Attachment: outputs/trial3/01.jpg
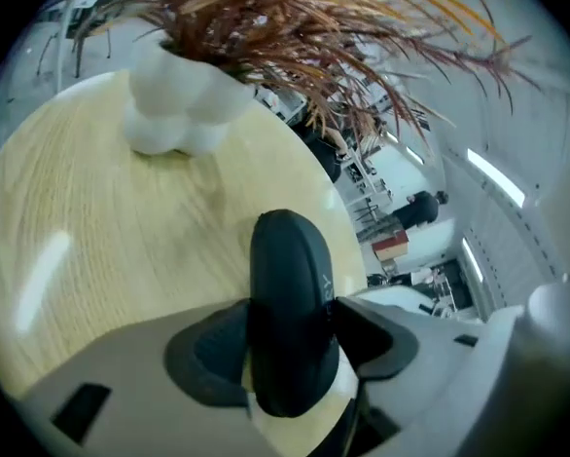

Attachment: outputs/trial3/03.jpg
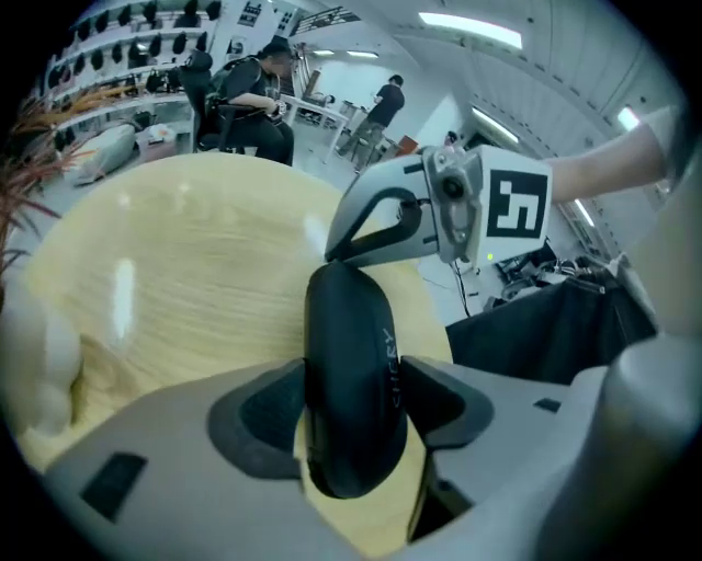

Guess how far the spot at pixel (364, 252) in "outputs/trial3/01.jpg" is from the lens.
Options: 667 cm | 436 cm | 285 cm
285 cm
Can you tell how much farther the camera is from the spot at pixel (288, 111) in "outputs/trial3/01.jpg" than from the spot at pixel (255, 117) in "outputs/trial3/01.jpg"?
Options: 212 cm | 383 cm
212 cm
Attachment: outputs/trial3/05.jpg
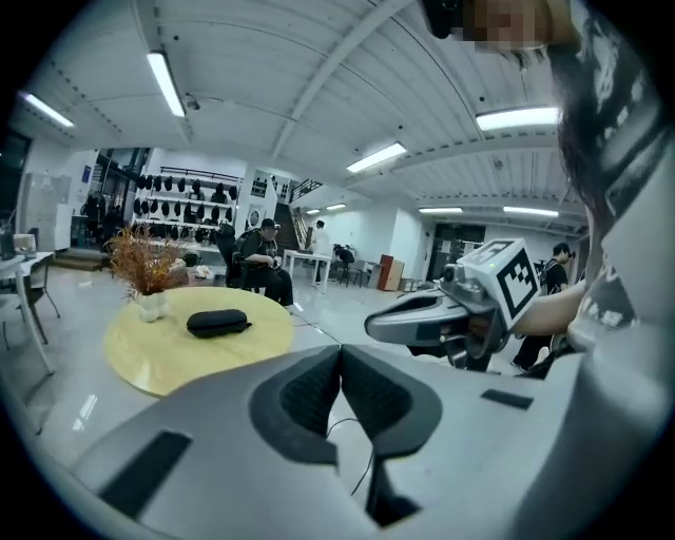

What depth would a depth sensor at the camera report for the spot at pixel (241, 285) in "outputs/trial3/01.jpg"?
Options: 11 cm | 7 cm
11 cm
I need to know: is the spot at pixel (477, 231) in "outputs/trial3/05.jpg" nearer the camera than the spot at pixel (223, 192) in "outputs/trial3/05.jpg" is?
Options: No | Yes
No
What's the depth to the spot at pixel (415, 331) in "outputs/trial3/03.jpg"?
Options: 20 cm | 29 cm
20 cm
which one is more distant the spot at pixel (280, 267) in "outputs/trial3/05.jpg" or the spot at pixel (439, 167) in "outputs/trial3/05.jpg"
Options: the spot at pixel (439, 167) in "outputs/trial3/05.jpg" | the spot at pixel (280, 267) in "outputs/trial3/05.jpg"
the spot at pixel (439, 167) in "outputs/trial3/05.jpg"
